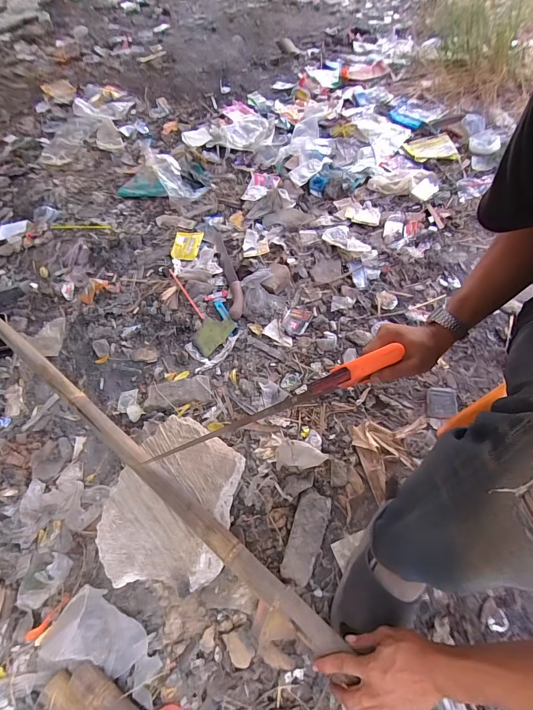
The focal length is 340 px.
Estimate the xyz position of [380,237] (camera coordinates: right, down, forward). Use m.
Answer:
(0.363, -0.377, 1.078)

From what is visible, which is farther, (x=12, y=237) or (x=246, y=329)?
(x=12, y=237)

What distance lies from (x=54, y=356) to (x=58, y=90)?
4.995 feet

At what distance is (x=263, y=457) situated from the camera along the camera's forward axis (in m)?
0.719

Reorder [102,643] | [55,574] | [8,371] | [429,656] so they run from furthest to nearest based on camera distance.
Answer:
[8,371] → [55,574] → [102,643] → [429,656]

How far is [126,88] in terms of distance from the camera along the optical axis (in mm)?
1609

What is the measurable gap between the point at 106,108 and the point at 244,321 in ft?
4.484

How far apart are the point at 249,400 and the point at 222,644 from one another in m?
0.457

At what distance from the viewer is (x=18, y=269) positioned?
3.683ft

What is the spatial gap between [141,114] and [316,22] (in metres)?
1.186

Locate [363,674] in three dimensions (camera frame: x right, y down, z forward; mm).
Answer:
(128, 424, 447)

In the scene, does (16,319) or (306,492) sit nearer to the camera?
(306,492)

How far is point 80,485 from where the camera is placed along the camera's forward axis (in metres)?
0.752

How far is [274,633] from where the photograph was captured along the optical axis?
582mm

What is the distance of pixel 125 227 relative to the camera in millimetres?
1204

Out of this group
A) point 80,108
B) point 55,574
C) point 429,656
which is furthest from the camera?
point 80,108

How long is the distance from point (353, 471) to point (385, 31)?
228.5 centimetres

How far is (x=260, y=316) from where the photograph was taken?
37.20 inches

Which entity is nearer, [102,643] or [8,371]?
[102,643]

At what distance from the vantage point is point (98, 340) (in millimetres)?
924

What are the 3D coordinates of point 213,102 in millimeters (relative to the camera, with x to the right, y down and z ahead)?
(-239, -1145, 1531)

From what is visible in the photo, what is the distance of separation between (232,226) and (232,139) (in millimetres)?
455

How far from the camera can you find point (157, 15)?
198.8 cm
